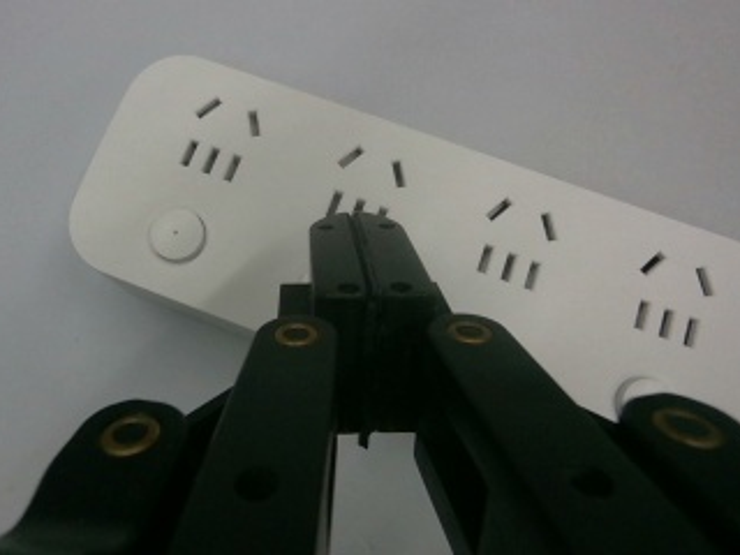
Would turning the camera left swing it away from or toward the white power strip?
away from
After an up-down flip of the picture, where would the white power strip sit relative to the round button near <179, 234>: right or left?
right
